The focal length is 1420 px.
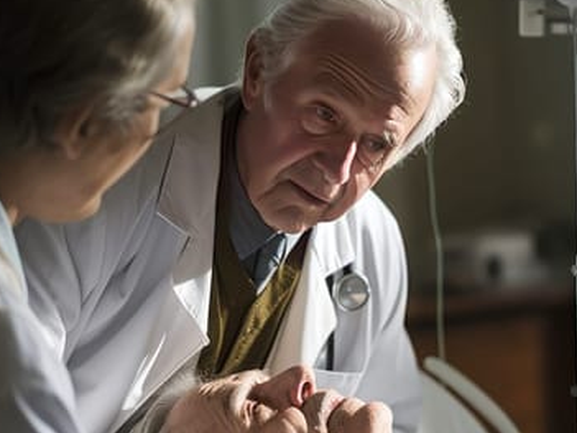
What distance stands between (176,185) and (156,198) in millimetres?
34

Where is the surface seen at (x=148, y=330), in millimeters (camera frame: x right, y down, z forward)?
(-199, 161, 2025)

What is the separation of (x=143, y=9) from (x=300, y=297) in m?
1.03

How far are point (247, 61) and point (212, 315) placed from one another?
374 millimetres

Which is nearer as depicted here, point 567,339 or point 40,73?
point 40,73

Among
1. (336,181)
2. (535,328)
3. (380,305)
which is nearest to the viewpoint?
(336,181)

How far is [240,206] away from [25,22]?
94cm

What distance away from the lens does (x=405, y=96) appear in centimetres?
189

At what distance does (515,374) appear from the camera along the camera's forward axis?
3338mm

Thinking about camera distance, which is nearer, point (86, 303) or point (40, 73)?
point (40, 73)

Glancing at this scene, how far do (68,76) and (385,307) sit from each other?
124 cm

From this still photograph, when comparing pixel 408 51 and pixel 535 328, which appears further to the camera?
pixel 535 328

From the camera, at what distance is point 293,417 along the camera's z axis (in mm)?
1857

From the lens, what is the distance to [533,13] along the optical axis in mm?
2331

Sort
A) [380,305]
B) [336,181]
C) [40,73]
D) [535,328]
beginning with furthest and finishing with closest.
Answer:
[535,328] > [380,305] > [336,181] > [40,73]

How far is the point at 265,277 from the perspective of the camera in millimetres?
2104

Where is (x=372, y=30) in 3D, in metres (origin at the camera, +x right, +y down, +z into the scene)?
(0.11, -0.25, 1.89)

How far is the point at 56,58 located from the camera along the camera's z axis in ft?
3.71

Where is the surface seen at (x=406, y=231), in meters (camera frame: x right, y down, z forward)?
(0.32, 0.04, 3.81)

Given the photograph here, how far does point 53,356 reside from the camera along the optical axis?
1169 mm

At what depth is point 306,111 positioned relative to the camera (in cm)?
189

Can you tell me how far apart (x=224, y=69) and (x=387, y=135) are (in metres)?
1.66

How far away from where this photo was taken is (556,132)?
3740 millimetres
